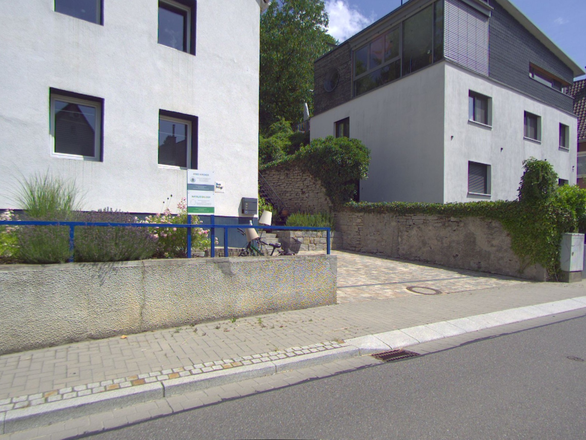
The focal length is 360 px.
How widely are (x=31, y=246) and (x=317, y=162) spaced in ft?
37.8

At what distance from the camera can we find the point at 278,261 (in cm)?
568

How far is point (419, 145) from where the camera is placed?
14929 millimetres

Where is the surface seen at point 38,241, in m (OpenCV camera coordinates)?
(-2.82, 0.22, 3.87)

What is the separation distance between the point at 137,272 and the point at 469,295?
6288 millimetres

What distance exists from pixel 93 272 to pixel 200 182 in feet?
5.80

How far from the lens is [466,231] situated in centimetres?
1133

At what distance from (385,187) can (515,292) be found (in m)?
9.07

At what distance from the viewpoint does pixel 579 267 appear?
11.1 meters

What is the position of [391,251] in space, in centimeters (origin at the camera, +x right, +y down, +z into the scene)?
(347, 107, 1291)

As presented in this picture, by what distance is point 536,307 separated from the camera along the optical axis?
259 inches

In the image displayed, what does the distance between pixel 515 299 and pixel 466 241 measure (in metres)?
4.46

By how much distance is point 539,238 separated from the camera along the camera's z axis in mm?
10067

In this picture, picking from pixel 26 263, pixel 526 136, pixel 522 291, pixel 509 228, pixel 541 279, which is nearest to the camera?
pixel 26 263

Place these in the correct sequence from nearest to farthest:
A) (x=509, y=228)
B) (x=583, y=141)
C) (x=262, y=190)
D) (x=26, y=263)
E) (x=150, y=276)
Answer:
(x=26, y=263)
(x=150, y=276)
(x=509, y=228)
(x=262, y=190)
(x=583, y=141)

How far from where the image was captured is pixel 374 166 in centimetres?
1696

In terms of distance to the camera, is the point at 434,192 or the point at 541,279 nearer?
the point at 541,279

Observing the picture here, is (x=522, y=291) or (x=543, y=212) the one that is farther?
(x=543, y=212)

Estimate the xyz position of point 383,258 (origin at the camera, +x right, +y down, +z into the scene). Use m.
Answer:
(2.89, 1.19, 11.69)

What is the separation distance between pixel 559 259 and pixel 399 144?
755 centimetres

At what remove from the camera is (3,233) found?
13.9 feet

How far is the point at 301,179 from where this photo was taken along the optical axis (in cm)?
1551

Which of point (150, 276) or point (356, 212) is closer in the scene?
point (150, 276)
